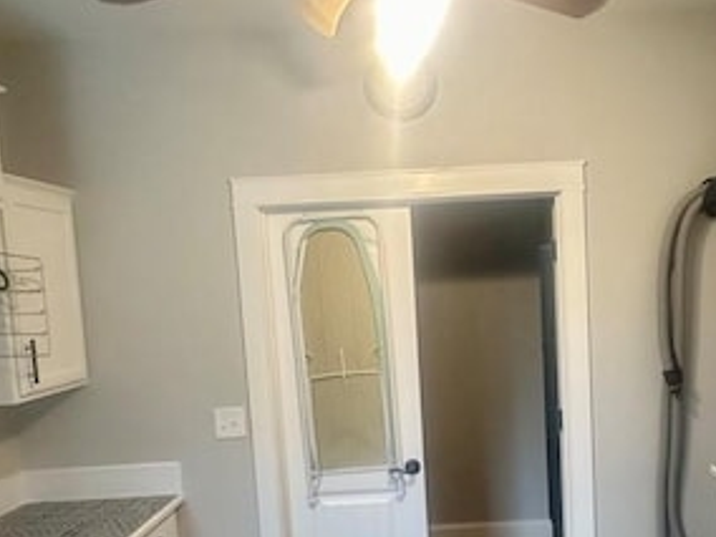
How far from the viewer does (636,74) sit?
2522 millimetres

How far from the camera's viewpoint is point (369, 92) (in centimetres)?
265

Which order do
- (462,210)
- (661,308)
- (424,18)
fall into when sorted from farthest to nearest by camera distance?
(462,210), (661,308), (424,18)

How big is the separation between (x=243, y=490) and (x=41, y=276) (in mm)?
1104

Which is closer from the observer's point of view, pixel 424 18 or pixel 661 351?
pixel 424 18

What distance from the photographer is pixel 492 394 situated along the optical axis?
4.11 m

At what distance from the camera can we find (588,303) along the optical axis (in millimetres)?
2529

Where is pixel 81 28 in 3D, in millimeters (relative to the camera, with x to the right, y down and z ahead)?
(-988, -859, 2715)

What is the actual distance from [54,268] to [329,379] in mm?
1123

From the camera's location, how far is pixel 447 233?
13.2 ft

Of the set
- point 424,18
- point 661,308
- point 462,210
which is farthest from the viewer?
point 462,210

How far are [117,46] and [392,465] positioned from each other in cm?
200

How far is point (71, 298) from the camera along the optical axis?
2.72 meters

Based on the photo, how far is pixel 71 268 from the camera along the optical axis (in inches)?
108

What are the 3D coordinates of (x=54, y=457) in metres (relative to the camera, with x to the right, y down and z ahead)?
(-1.20, 0.78, 2.78)

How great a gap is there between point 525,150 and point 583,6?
0.93 meters

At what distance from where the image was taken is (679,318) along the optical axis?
2.45m

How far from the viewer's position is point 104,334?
2796 millimetres

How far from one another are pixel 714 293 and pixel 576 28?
1163 millimetres

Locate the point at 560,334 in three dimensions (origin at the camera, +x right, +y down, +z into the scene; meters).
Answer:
(0.84, 0.28, 2.61)

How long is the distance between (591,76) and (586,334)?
3.27 feet

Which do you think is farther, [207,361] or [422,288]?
[422,288]

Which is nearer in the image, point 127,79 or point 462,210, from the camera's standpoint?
point 127,79
